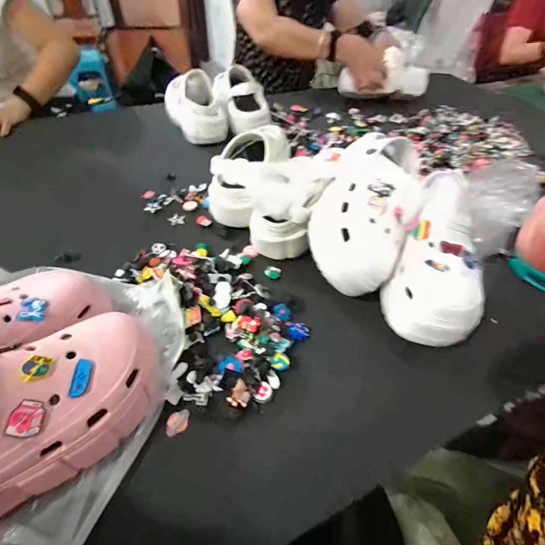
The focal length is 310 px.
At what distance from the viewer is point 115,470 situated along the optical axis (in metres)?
0.298

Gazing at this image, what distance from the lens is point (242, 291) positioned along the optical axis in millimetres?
445

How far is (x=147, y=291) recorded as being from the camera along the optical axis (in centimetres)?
40.4

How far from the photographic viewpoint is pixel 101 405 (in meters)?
0.278

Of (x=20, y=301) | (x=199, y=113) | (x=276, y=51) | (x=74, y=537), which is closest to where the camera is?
(x=74, y=537)

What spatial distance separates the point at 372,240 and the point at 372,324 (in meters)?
0.111

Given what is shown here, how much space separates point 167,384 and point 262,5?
1.125 m

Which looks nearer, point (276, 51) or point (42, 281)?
point (42, 281)

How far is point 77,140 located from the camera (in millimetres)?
709

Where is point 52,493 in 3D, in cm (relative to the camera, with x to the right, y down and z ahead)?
(-20.1, 20.2, 28.7)

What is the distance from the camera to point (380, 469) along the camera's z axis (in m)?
0.350

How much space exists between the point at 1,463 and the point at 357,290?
37.8 cm

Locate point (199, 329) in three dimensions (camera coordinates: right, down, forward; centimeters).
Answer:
(-9.4, 7.3, 40.2)

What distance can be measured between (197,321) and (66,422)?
173 millimetres

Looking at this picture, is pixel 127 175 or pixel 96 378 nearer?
pixel 96 378

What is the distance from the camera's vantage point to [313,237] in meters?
0.430

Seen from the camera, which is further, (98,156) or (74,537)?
(98,156)

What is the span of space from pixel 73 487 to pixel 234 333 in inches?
8.38

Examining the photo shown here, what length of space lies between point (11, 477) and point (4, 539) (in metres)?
0.072

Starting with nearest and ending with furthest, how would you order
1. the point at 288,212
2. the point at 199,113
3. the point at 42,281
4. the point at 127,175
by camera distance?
the point at 42,281, the point at 288,212, the point at 199,113, the point at 127,175

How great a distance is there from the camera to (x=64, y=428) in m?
0.261

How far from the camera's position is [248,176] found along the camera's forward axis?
0.484 metres

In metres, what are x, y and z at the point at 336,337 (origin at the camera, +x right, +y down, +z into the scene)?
(0.085, 0.087, 0.417)
